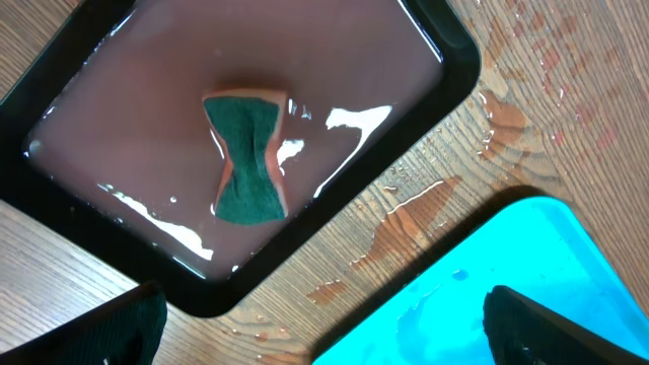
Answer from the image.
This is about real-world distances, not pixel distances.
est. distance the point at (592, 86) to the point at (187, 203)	33.1 cm.
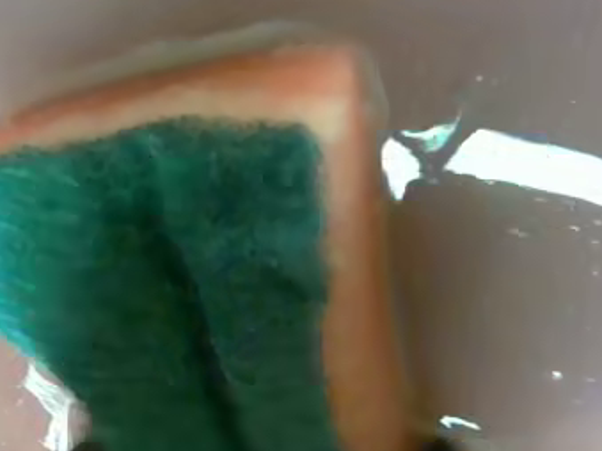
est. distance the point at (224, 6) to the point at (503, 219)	4.6 cm.
